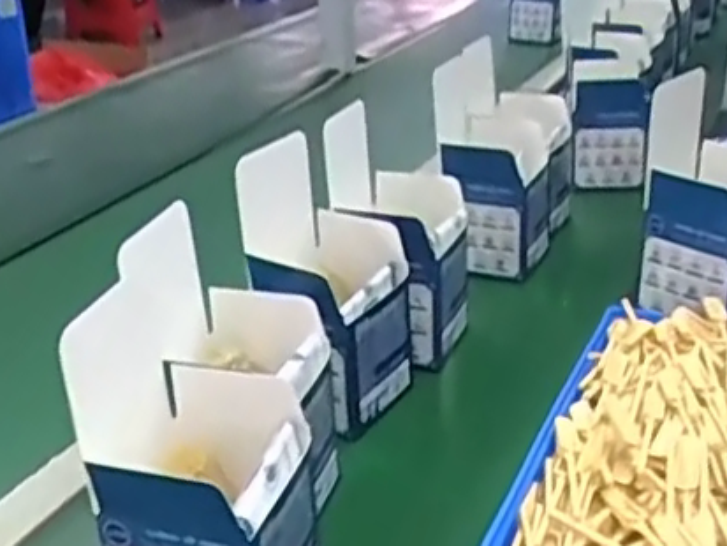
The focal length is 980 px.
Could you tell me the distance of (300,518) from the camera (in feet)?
1.64

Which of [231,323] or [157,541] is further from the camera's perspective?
[231,323]

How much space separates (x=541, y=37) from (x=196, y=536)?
1.30 meters

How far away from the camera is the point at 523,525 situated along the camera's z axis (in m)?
0.52

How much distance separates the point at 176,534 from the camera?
1.485 ft

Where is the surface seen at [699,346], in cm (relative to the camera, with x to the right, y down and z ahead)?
(21.5, 4.7, 62.0)

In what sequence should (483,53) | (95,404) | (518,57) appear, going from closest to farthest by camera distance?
(95,404) < (483,53) < (518,57)

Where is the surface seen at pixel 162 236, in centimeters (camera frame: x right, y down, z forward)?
(-11.2, -2.0, 54.7)

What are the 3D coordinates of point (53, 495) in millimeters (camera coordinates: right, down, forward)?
(-186, 134, 591)

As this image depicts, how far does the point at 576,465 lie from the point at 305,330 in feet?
0.58

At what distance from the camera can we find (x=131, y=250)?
1.693ft

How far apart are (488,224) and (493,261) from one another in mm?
36

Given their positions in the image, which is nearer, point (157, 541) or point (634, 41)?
point (157, 541)

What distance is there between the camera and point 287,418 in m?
0.50

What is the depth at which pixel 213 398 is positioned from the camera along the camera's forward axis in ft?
1.69

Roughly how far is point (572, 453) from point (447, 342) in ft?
0.62

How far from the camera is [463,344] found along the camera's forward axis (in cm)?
78.8

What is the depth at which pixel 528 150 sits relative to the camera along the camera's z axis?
889 mm

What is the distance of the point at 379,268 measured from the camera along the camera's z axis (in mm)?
672

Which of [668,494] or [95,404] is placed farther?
[668,494]

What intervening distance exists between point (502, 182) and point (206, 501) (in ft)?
1.54

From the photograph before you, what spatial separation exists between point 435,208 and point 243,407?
0.31 m

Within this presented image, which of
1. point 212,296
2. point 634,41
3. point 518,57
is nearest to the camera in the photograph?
point 212,296
